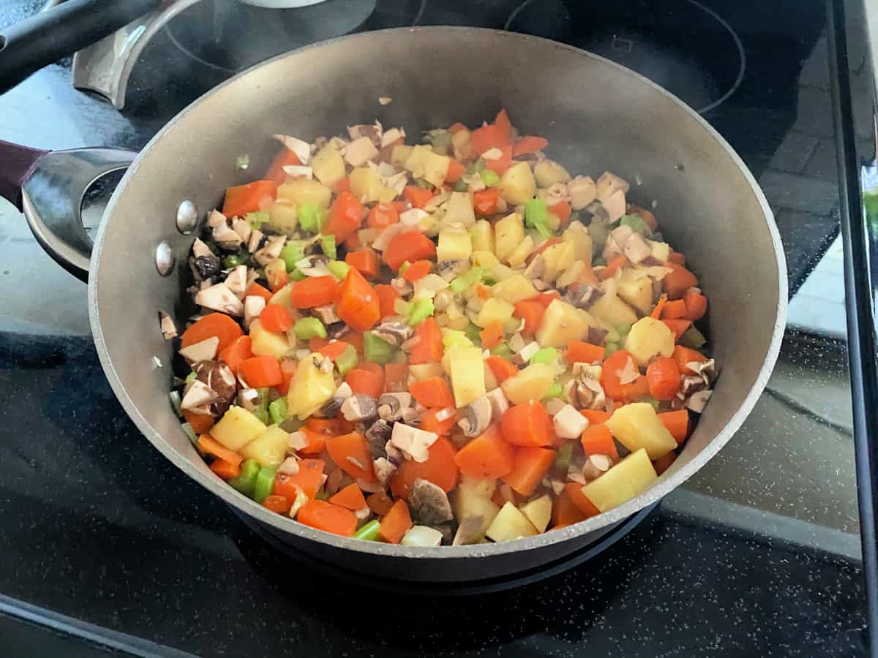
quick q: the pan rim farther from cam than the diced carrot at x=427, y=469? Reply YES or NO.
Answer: NO
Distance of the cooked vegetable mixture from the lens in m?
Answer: I'd estimate 0.48 meters.
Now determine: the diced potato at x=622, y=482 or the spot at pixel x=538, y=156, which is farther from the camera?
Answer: The more distant is the spot at pixel x=538, y=156.
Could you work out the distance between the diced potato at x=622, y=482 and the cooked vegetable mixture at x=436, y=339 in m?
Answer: I'd say 0.11 meters.
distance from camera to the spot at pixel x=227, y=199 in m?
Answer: Its depth is about 0.53 meters.
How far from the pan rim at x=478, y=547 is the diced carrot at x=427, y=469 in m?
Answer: Around 0.08 meters, point to point.
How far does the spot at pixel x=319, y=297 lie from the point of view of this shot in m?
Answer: I'd estimate 0.50 meters.
